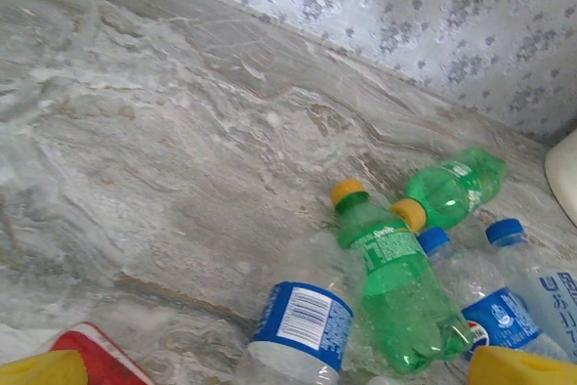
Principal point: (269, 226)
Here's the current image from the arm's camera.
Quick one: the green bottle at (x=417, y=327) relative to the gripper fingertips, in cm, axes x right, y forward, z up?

(9.6, 15.7, -3.2)

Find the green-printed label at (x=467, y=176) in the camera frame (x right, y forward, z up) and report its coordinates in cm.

(18.0, 34.7, 4.5)

